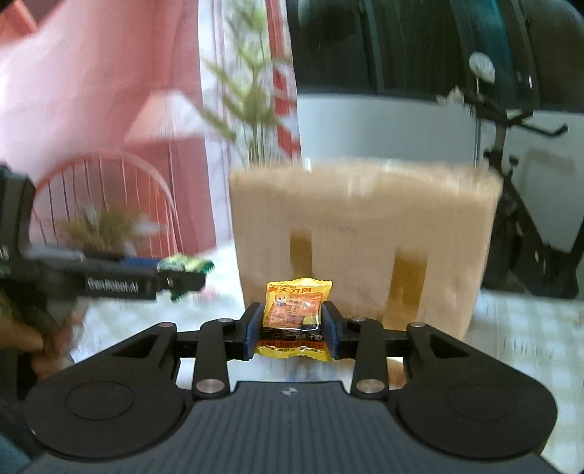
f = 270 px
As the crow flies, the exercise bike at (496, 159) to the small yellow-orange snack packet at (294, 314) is 132.9 centimetres.
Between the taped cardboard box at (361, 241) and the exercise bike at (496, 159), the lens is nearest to the taped cardboard box.
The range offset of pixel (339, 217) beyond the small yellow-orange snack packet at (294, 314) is 9.8 centimetres.
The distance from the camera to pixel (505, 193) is 93.4 centimetres.
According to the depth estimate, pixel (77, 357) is 29.7 centimetres from the camera.
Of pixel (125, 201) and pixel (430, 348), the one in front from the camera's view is pixel (430, 348).
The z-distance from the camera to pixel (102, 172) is 48.0 centimetres.
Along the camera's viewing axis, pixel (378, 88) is 126.2 centimetres out.
